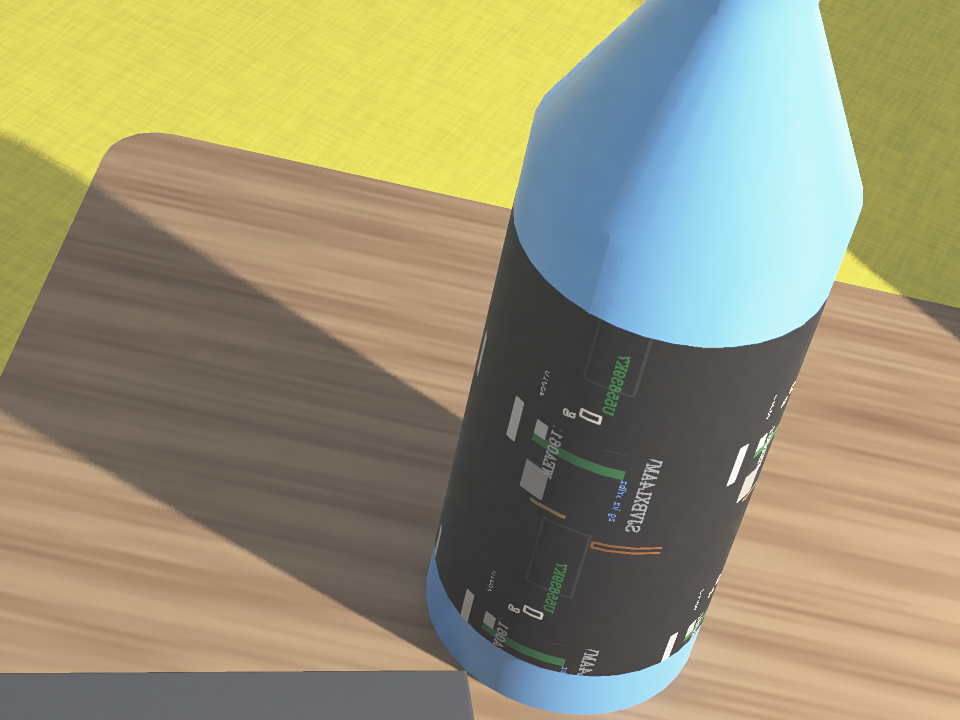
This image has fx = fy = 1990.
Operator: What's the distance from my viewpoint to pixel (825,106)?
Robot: I'd estimate 14.8 in.
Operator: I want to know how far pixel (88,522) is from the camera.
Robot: About 19.2 in from the camera.
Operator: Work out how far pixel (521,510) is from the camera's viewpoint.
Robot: 17.0 in, roughly.
